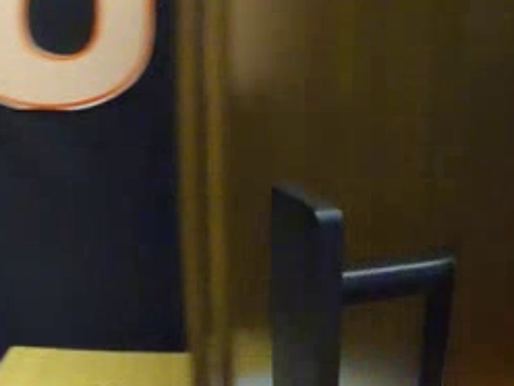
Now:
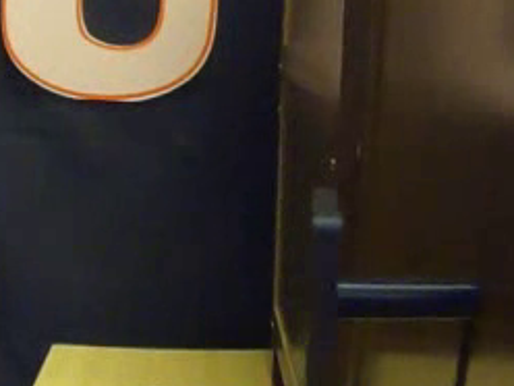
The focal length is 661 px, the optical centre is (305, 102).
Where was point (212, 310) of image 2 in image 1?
[156, 313]
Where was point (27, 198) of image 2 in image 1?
out of view
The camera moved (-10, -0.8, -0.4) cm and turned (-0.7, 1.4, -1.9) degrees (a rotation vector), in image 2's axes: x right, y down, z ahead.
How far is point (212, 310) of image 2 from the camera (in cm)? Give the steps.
In image 1: (156, 313)
Lens distortion: too large to triangulate
Estimated depth ≈ 89.3 cm
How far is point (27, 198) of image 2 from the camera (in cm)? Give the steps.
In image 1: out of view, so can't triangulate
Estimated depth ≈ 84.9 cm
